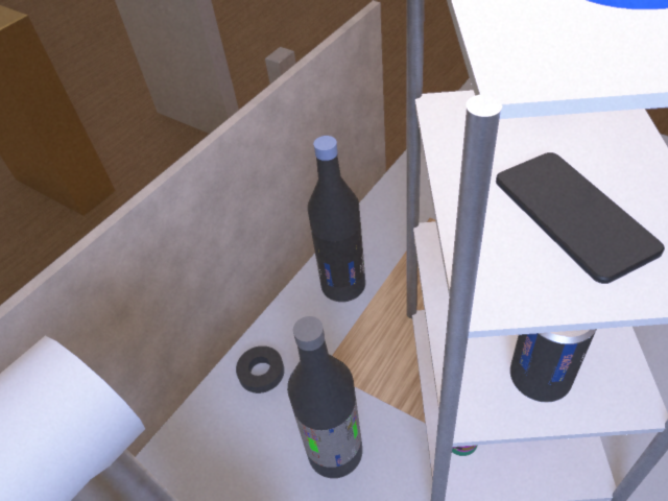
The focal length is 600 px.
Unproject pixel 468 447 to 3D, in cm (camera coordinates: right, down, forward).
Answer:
(17.4, 25.5, 76.7)

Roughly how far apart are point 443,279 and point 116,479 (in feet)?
1.398

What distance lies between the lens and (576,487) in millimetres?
747

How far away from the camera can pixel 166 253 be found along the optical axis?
3.648ft

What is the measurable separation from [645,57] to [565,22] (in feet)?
0.171

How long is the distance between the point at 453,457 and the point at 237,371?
1.099 ft

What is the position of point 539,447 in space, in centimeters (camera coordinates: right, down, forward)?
(27.4, 26.3, 78.6)

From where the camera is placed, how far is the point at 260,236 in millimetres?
1351

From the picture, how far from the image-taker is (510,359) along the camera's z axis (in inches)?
25.59

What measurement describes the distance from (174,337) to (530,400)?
81.1cm

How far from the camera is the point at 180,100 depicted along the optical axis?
2.826 meters

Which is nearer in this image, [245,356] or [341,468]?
[341,468]

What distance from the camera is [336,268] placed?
92.1 cm

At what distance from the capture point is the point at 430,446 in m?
0.802

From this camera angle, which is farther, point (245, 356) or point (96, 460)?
point (245, 356)

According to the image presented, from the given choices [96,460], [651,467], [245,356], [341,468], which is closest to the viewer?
[96,460]

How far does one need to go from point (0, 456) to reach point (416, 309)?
647 millimetres

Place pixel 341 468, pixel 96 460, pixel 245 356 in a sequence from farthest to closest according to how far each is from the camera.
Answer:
pixel 245 356 → pixel 341 468 → pixel 96 460

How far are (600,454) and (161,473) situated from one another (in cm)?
58.9

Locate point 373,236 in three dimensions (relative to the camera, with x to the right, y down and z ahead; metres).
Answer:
(0.071, -0.025, 1.075)

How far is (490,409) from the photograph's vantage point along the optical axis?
0.614 metres

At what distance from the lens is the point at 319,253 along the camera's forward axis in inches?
35.81

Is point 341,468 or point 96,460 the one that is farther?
point 341,468
